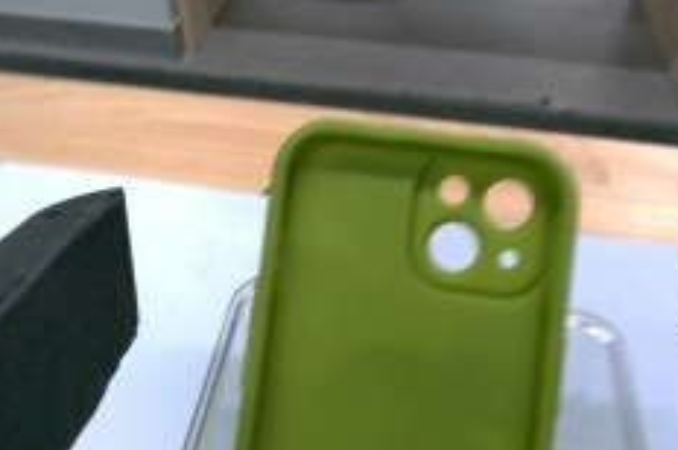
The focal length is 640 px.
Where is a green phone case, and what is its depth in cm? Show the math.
Location: (404, 366)
Endpoints: (252, 319), (560, 354)
Apparent size = √((560 - 252)² + (354 - 319)²) = 310 px
Actual size ≈ 7.6 cm
Depth = focal length · actual size / apparent size = 640 · 7.6 / 310 = 15.7 cm
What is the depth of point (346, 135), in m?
0.161
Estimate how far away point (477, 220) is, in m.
0.165
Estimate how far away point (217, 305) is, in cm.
25.1
